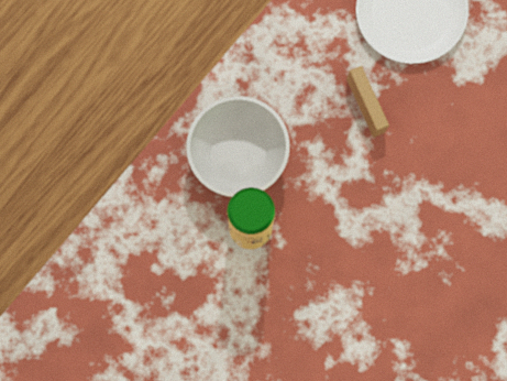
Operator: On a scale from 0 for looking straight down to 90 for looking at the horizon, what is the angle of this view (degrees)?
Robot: ~11°.
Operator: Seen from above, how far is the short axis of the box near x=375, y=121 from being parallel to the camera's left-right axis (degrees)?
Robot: ~25°.
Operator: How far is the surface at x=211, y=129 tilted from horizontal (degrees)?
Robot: ~55°.
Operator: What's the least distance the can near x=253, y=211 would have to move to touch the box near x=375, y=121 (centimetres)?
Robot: ~16.6 cm.
